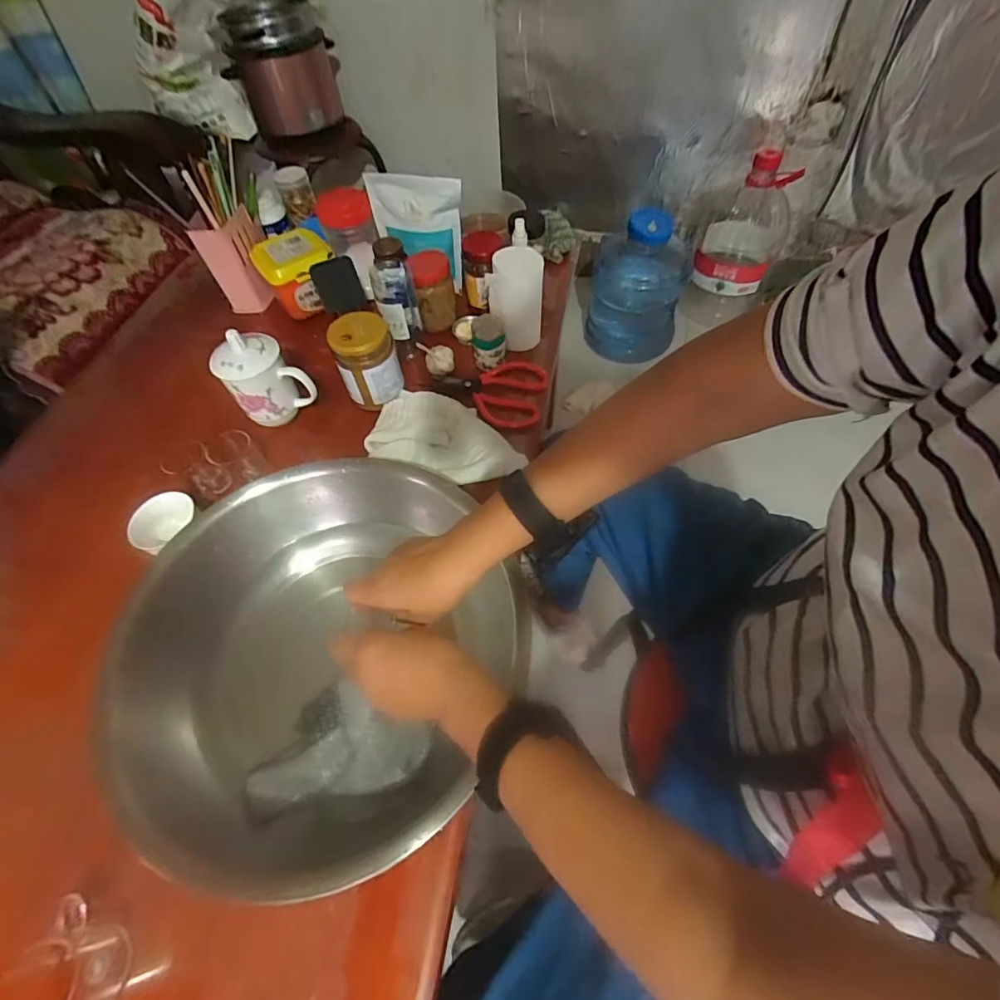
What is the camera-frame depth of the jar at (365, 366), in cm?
66.6
